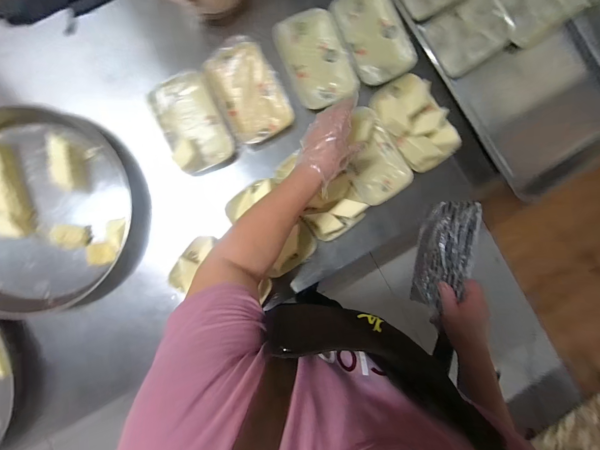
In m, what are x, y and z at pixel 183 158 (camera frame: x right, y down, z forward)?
(-0.227, -0.130, 0.535)

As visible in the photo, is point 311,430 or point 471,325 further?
point 471,325

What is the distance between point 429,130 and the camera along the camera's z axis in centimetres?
56.1

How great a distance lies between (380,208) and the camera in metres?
0.580

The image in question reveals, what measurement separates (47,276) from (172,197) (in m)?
0.296

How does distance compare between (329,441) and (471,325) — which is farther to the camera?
(471,325)

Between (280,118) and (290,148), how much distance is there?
7.1 cm

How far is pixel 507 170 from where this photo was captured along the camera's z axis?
570 millimetres

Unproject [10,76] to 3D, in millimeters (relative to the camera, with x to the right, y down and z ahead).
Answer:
(-590, -302, 561)

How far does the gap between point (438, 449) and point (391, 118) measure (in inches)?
21.45

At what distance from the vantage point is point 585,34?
2.040 feet

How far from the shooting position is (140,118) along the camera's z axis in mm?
607

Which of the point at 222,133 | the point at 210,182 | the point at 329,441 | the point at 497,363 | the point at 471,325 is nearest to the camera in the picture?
the point at 329,441

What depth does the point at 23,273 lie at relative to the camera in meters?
0.575

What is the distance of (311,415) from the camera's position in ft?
0.690

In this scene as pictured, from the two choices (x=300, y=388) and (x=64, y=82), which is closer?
(x=300, y=388)

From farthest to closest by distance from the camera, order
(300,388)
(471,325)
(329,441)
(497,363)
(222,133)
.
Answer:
1. (497,363)
2. (222,133)
3. (471,325)
4. (300,388)
5. (329,441)

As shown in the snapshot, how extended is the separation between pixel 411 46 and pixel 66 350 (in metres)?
0.971

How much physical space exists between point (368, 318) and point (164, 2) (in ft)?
2.321

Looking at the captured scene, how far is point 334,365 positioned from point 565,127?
3.121ft

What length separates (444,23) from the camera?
0.597 m

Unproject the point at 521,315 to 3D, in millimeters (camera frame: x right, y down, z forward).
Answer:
(1186, 481, 1475)

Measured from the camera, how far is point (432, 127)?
565 millimetres
